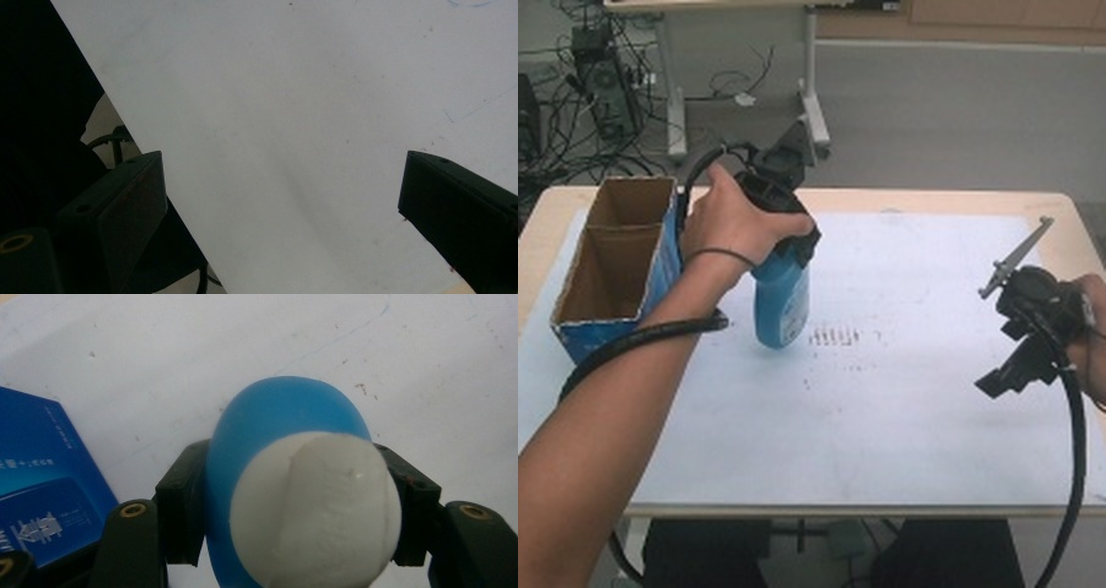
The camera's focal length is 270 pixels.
<question>Tell me how far into the scene the spot at pixel [118, 372] sits, measured from the camera. Measure in millimeters. Tell me briefly.</question>
<answer>The depth is 282 mm.</answer>
<question>Tell me how far into the scene the white cap near [318, 506] sits, measured from the camera. Measure in millimeters. Tell me briefly.</question>
<answer>The depth is 57 mm.</answer>
<question>Tell me how far into the scene the spot at pixel [11, 514] sits, measured from the camera. Measure in millimeters. Tell me briefly.</question>
<answer>The depth is 163 mm.</answer>
